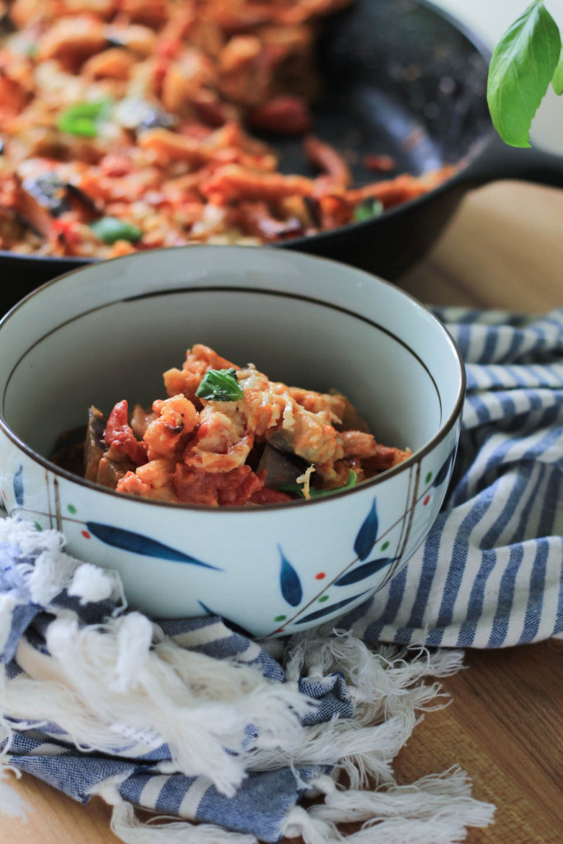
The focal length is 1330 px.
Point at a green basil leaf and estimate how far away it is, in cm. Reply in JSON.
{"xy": [320, 492], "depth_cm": 42.5}
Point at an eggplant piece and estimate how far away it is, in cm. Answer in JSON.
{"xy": [102, 454], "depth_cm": 42.7}
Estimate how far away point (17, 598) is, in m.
0.389
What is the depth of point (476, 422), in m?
0.502
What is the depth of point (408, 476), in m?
0.389
